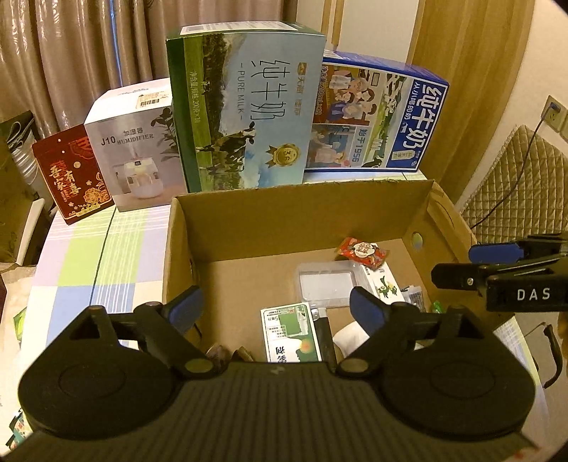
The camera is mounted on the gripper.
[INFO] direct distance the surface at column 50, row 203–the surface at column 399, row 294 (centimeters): 154.0
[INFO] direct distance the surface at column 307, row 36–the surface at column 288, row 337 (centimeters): 35.4
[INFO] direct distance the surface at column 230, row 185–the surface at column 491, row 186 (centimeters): 80.1
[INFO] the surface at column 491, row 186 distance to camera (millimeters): 643
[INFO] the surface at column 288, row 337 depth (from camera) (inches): 10.3
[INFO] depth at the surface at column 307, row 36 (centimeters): 26.8
